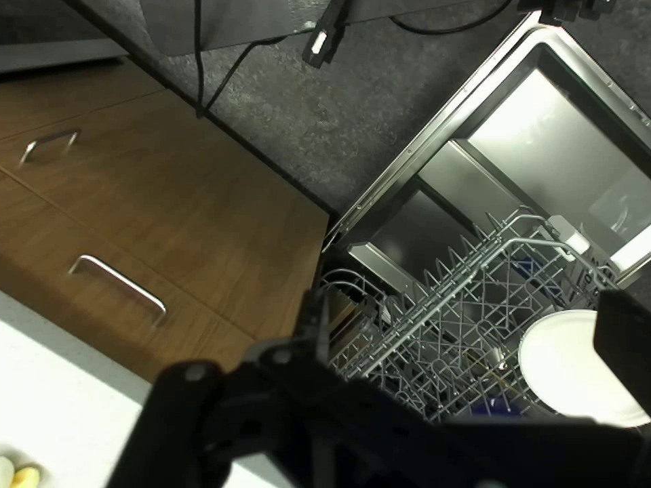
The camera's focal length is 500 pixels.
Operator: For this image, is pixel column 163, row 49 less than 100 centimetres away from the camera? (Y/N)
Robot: Y
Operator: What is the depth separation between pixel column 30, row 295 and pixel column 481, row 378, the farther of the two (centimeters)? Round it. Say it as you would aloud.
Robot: twenty-six centimetres
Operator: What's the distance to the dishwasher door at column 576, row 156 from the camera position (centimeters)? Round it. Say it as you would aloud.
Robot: ninety-nine centimetres
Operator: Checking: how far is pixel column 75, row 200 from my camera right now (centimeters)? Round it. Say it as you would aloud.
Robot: sixty-five centimetres
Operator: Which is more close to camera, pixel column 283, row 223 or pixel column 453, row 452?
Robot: pixel column 453, row 452
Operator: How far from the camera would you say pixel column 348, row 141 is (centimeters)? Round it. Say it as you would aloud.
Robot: one hundred twenty-six centimetres
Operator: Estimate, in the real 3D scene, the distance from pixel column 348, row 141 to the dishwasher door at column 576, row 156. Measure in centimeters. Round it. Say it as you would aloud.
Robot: fifty-four centimetres
